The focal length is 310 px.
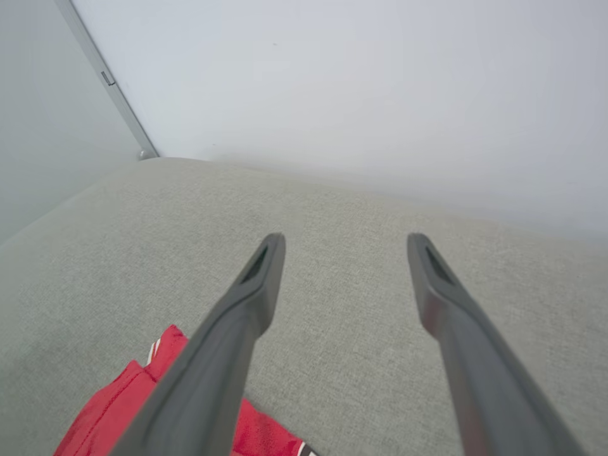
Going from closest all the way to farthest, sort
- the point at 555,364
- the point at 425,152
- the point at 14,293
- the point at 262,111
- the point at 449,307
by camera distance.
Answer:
the point at 449,307 < the point at 555,364 < the point at 14,293 < the point at 425,152 < the point at 262,111

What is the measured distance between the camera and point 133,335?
318 mm

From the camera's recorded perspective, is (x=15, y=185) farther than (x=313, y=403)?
Yes

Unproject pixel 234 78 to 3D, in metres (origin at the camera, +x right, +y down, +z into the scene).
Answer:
(-0.138, -0.301, 0.637)

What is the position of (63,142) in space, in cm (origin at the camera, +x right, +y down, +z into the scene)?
(-59.4, -21.2, 82.0)

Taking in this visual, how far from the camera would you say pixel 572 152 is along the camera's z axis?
0.379 metres

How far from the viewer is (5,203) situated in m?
0.763

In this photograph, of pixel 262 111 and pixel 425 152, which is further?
pixel 262 111

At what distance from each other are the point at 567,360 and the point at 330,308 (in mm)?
199

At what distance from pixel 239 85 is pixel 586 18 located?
0.567 m

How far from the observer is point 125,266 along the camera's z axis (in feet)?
1.305

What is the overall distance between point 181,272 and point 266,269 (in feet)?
1.017

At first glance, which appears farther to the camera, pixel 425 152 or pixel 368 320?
pixel 425 152

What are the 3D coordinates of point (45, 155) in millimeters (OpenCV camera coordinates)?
(-621, -176, 799)

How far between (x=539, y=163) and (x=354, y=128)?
0.996 ft

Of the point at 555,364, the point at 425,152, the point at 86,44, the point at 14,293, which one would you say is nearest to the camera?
the point at 555,364

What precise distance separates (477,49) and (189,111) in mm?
658

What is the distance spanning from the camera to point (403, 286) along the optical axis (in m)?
0.297

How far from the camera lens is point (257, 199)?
46.8 cm

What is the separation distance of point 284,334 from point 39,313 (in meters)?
0.291

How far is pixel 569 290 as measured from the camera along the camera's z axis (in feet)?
0.858

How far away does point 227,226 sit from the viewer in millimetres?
422

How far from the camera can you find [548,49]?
1.077ft
